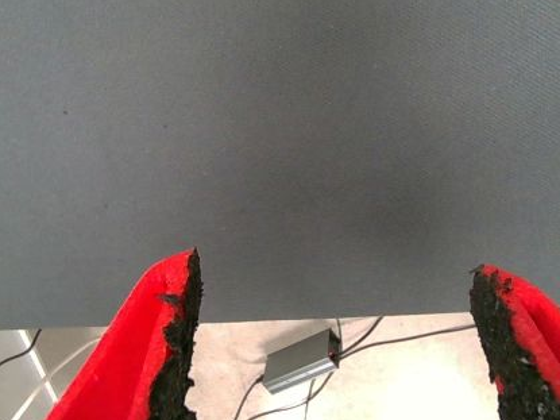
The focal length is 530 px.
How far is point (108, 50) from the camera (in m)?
0.189
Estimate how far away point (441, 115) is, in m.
0.187
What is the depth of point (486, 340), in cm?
9.2
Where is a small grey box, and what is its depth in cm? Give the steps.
Position in the image: (313, 357)
Edge pixels: (264, 378), (340, 345)
Span in the image = √((340 − 264)² + (378 − 345)²) = 83 px
Physical span ≈ 23.9 cm
Distance from the camera = focal length × physical span ÷ span in the image = 530 × 23.9 ÷ 83 = 152.6 cm
